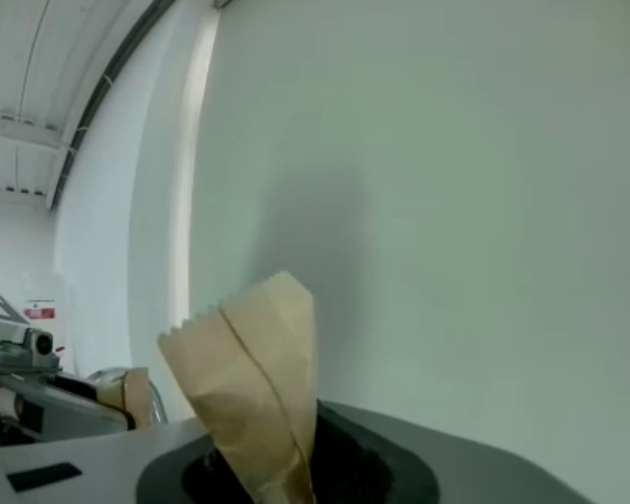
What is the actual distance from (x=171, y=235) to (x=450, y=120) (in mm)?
676

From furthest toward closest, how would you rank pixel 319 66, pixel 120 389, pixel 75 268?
pixel 75 268 → pixel 319 66 → pixel 120 389

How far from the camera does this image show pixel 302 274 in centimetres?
41.8

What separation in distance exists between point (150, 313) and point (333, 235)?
18.89 inches

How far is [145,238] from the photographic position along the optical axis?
50.9 cm

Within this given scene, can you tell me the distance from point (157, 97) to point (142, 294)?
595 mm

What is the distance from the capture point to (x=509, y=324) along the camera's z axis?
264 mm

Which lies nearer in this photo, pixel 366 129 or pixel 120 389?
pixel 120 389

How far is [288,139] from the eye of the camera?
0.48 metres

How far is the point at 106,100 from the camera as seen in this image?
1136 millimetres

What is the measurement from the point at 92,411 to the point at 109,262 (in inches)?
25.35

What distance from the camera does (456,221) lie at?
1.049ft

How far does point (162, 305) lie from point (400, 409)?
1.910 feet

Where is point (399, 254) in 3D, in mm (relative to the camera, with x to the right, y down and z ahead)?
(127, 2, 350)

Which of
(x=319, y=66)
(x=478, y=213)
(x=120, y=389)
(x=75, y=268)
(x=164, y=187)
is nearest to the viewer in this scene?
(x=120, y=389)

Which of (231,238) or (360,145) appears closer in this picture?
(360,145)

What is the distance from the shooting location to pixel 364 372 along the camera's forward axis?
0.34 metres

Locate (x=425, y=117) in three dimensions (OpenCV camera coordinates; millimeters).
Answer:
(186, -228, 361)

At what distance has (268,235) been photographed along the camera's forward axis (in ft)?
1.54

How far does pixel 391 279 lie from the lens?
348mm

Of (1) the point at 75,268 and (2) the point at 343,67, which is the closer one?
(2) the point at 343,67

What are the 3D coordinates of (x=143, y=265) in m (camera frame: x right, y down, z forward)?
(-0.421, 0.023, 0.496)

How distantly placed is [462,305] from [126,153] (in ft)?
2.99
